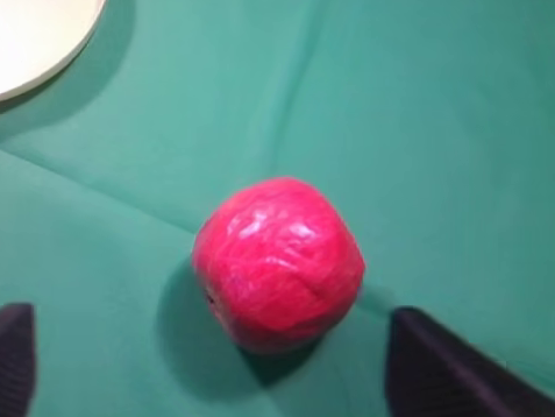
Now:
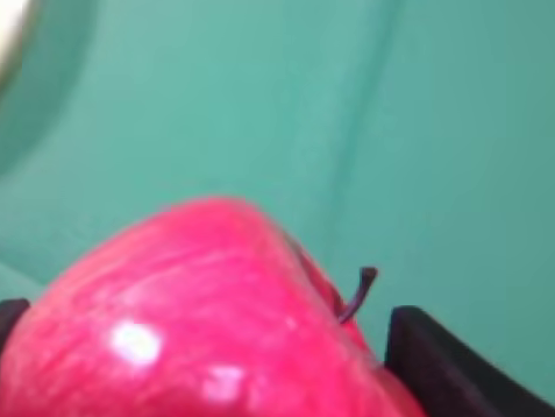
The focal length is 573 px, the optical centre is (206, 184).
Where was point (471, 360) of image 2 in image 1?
on the gripper
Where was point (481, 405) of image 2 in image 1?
on the gripper
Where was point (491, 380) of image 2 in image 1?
on the gripper
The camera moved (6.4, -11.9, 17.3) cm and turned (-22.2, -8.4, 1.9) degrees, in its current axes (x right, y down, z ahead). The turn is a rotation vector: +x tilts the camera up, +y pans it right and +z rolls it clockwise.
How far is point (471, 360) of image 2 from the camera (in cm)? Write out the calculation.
Same point in image 1: it moves with the camera, so can't triangulate
Depth by eye ≈ 9.4 cm
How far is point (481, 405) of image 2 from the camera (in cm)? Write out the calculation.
Same point in image 1: it moves with the camera, so can't triangulate
Depth by eye ≈ 8.4 cm
